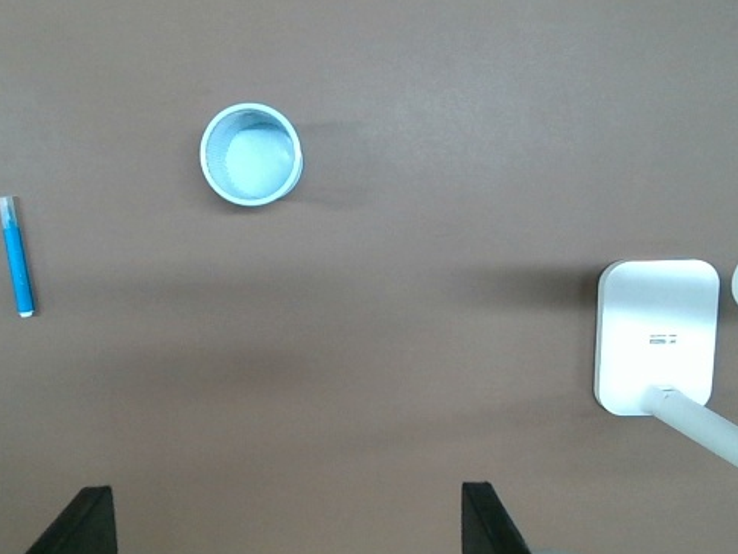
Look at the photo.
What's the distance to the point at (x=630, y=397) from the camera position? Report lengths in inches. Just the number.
26

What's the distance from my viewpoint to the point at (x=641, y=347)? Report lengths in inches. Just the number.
25

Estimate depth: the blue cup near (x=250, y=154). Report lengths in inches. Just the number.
24

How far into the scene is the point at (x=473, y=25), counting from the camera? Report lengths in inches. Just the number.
24

